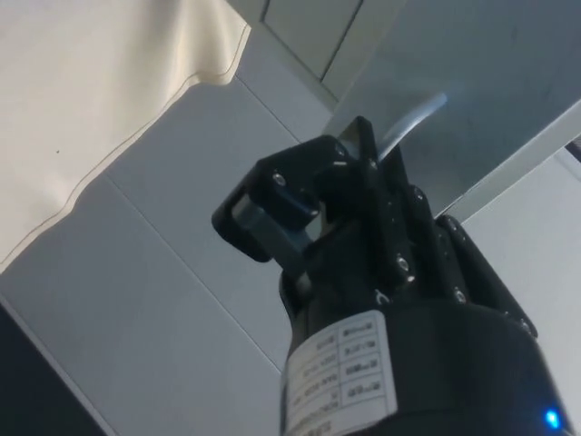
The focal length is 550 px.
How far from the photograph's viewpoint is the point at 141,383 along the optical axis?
134.1 centimetres

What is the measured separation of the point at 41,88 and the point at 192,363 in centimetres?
93.4

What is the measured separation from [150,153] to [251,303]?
0.447m

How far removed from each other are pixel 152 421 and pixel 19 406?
34.6 cm

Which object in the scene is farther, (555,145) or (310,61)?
(310,61)

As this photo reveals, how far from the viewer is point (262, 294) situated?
1.314 metres

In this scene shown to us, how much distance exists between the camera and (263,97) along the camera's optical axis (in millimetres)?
1328

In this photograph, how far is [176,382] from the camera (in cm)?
132.9

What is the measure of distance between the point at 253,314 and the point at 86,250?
1.472 feet

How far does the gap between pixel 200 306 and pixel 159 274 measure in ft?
0.420

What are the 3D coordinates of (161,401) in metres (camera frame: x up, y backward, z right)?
(-0.417, -1.331, -0.315)

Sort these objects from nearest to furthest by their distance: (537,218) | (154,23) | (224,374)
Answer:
1. (154,23)
2. (537,218)
3. (224,374)

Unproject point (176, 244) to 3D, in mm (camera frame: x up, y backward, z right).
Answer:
(-41, -1347, -283)

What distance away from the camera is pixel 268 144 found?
1324 mm

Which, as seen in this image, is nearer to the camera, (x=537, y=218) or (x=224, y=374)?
(x=537, y=218)

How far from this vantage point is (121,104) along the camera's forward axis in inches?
24.40

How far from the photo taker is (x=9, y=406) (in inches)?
54.61

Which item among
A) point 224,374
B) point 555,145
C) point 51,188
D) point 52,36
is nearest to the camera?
point 555,145

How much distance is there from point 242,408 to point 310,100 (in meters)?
0.745

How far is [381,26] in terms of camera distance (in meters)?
0.405

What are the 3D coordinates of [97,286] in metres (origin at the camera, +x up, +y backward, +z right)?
(-0.145, -1.368, -0.480)

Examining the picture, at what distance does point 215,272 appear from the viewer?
133.1 cm

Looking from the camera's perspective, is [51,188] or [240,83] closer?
[51,188]
